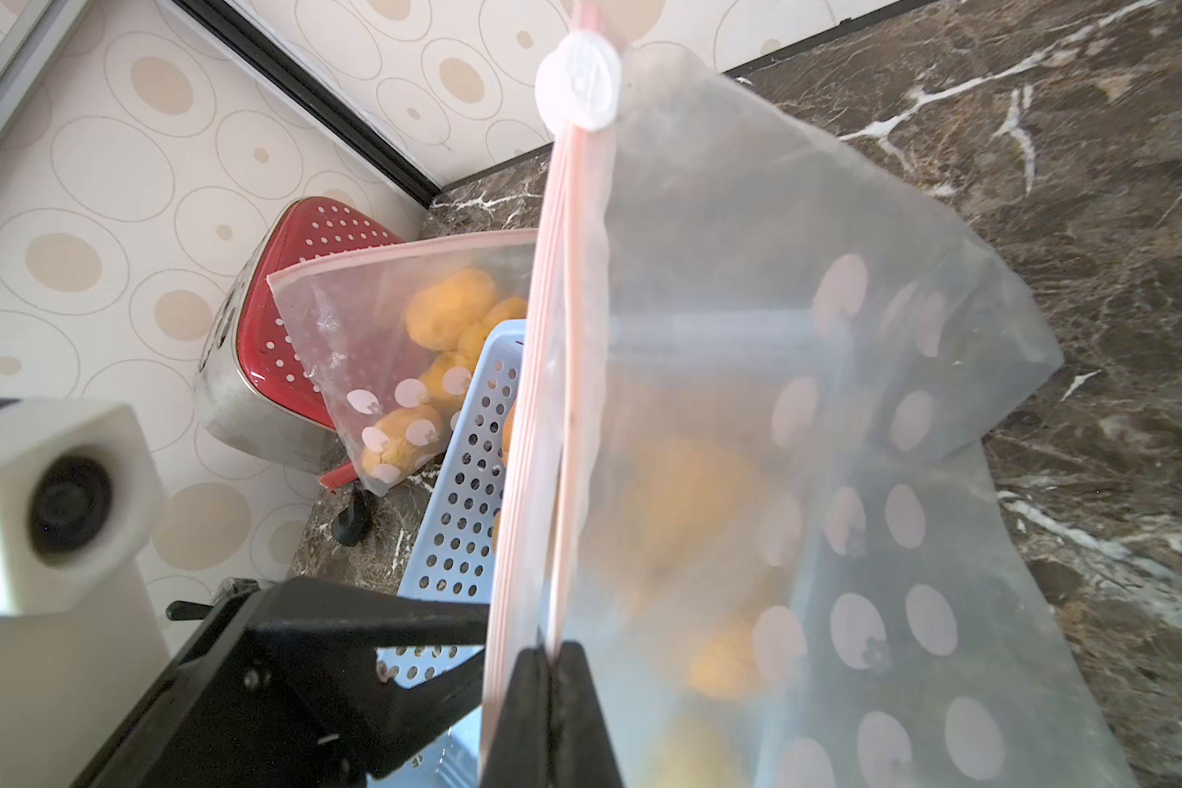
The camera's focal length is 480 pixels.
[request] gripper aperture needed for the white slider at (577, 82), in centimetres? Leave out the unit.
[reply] 1.6
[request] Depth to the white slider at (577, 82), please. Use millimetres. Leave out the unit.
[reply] 91
